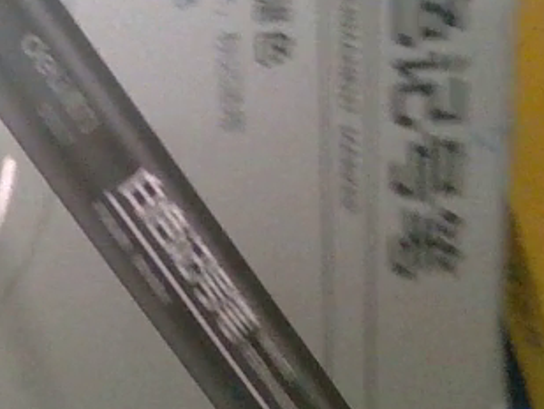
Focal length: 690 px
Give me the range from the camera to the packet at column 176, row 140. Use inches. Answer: 3.1 in
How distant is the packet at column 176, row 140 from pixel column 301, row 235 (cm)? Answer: 1.9 cm
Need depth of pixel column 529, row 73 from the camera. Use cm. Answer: 11.3 cm
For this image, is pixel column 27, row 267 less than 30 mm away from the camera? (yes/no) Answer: no
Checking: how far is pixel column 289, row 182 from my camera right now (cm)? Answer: 8.2 cm
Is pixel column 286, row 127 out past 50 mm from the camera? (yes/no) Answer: yes
